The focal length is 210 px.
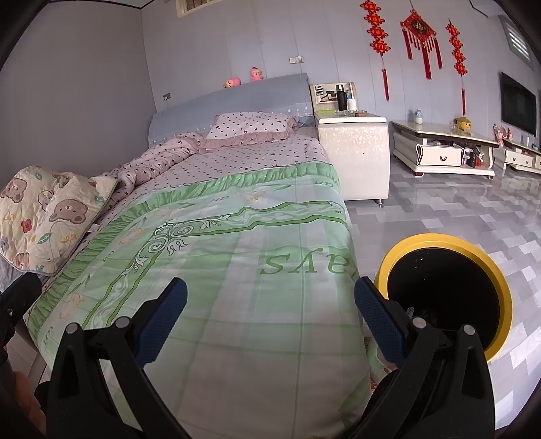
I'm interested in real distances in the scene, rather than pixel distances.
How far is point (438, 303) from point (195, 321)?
486 millimetres

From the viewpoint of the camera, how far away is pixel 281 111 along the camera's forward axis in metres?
1.81

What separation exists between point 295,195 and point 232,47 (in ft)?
7.68

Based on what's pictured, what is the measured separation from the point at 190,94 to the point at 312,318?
110.30 inches

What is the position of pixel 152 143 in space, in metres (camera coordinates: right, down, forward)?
(-1.497, -0.963, 2.185)

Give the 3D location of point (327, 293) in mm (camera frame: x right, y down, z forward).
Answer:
(86, 115, 299)

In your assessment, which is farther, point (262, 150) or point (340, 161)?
point (262, 150)

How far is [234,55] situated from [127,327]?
2.67m

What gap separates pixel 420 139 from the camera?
4.809 ft

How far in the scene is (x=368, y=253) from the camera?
97.9 centimetres

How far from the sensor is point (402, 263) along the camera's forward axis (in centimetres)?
31.6

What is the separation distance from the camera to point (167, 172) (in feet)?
4.39

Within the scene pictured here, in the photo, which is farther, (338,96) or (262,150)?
(338,96)

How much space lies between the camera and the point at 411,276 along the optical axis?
13.44 inches

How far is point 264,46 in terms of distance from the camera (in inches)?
68.73

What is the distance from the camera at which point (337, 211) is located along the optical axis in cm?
49.1

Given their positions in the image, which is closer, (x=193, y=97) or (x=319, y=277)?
(x=319, y=277)
